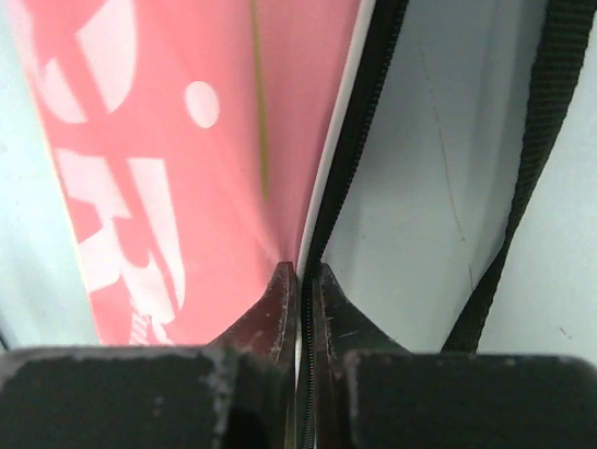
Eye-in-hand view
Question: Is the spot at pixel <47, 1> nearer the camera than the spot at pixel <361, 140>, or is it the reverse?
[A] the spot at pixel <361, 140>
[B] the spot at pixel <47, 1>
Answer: [A]

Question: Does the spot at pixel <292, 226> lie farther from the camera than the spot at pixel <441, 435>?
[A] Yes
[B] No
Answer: [A]

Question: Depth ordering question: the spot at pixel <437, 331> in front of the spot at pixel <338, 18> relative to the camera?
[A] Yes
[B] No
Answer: [B]

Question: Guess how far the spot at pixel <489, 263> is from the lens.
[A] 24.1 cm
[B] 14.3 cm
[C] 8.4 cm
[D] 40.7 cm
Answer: [B]

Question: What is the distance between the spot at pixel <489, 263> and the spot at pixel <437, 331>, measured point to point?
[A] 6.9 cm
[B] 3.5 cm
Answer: [B]

